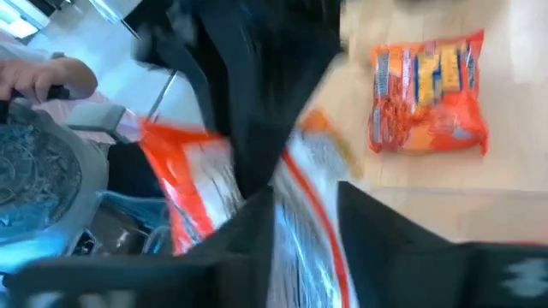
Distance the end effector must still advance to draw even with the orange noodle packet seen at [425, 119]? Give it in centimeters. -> 18 cm
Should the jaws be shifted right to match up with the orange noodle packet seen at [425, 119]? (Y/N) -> Y
